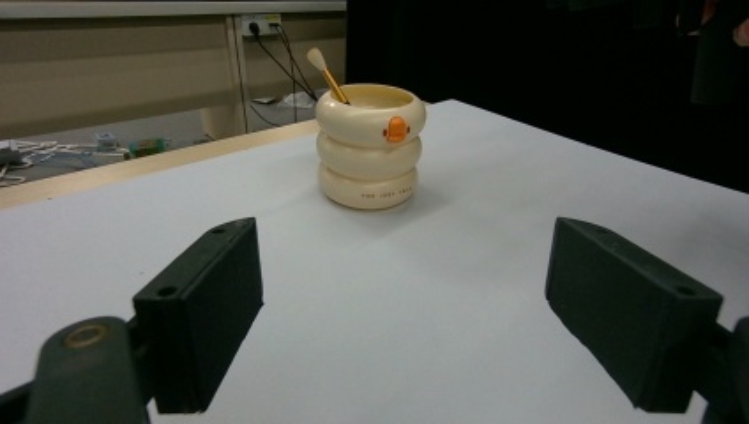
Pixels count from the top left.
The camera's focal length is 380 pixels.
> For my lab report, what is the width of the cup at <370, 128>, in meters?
My estimate is 0.098 m.
